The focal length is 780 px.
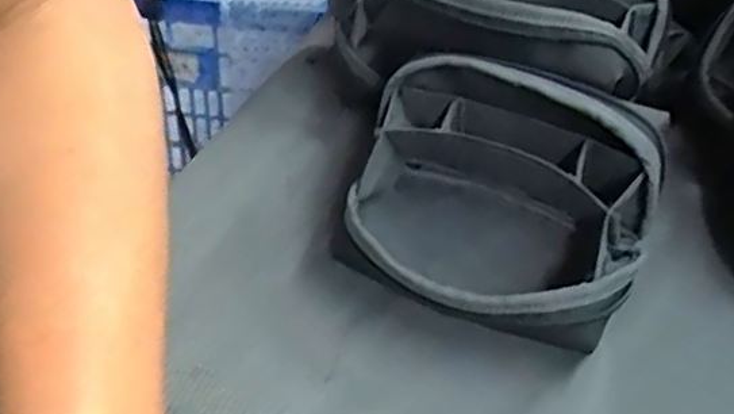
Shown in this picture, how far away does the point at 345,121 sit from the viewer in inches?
24.60

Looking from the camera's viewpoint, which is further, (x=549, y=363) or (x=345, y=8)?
(x=345, y=8)

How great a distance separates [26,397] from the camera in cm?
21.7

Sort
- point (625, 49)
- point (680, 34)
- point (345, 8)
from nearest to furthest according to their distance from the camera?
1. point (625, 49)
2. point (680, 34)
3. point (345, 8)

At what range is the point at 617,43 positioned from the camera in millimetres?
454

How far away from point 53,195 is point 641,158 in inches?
11.70

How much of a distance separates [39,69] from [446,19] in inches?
11.12

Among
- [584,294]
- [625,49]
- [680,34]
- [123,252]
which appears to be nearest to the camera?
[123,252]

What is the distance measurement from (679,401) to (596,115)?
6.19 inches

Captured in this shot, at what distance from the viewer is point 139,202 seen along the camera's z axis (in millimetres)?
249

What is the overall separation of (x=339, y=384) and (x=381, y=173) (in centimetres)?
12.4

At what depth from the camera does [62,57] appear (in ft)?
0.796

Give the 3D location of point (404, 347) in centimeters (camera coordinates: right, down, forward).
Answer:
(2.1, 7.6, 43.0)

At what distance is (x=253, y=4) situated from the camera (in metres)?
1.661

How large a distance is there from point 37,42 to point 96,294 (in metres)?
0.079

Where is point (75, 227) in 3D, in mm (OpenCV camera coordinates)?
(-83, 6, 231)

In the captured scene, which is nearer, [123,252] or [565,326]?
[123,252]

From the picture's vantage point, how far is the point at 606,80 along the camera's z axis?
44.4cm

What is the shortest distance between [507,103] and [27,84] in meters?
0.280

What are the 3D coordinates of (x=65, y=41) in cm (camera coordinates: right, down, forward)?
(-9.1, -5.0, 24.3)

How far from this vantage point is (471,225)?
0.478 metres

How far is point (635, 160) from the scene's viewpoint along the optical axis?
1.351 ft
